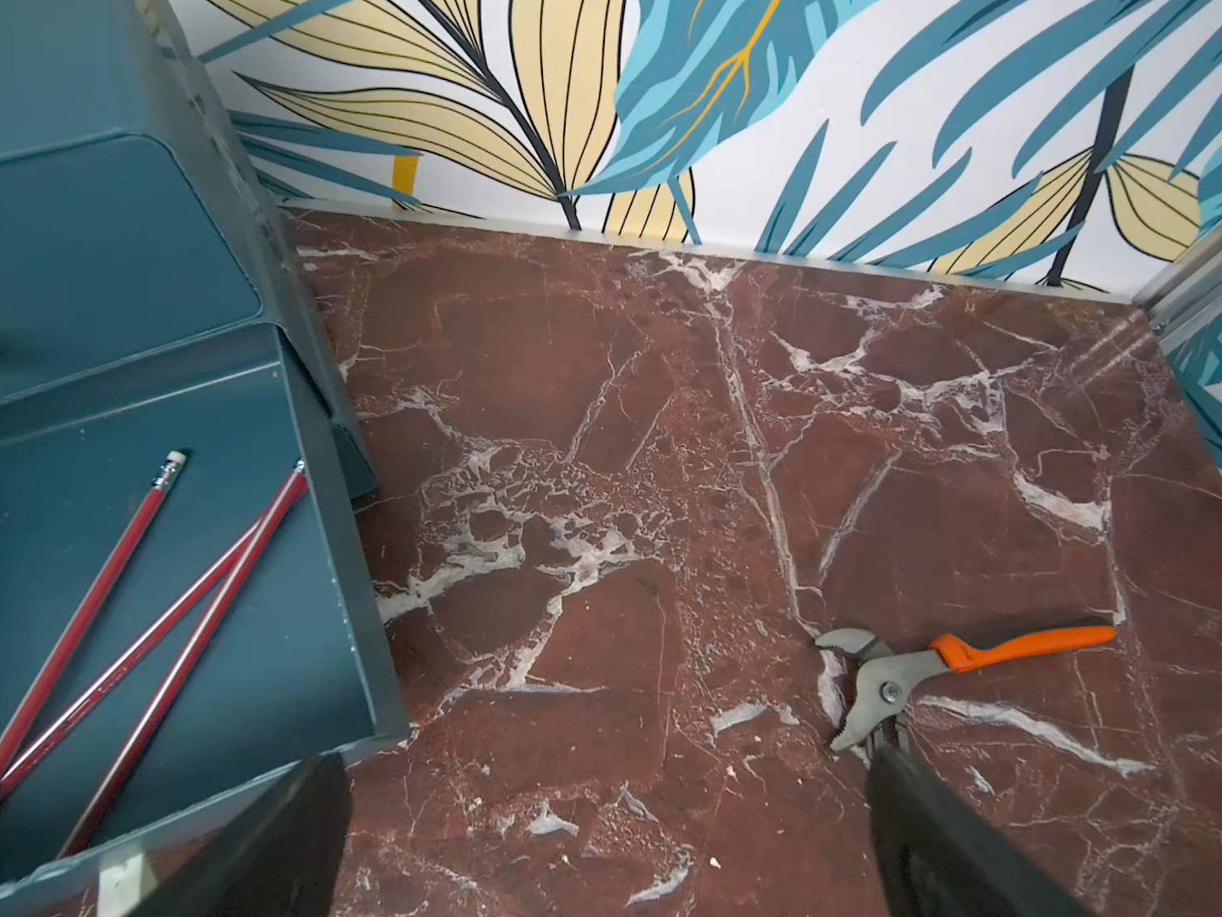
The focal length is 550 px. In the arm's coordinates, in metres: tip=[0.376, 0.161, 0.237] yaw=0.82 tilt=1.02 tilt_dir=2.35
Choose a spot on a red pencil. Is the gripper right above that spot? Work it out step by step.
Red pencil: pixel (11, 738)
Going straight down, the gripper lands at: (580, 815)
Offset right in the image ≈ -0.222 m
Offset up in the image ≈ 0.020 m
Image right, in the arm's axes = (cos(yaw), sin(yaw)) = (cos(0.82), sin(0.82)) = (0.682, 0.731)
Image up, in the arm's axes = (-sin(yaw), cos(yaw)) = (-0.731, 0.682)
Move = offset right * image right + offset up * image up = -0.222 * (0.682, 0.731) + 0.020 * (-0.731, 0.682) = (-0.166, -0.149) m
Goal = tip + move = (0.376, 0.161) + (-0.166, -0.149) = (0.210, 0.012) m
Distance to move = sqrt((-0.166)^2 + (-0.149)^2) = 0.223 m
Lined up (within 0.02 m)? 0.223 >= 0.02, so no
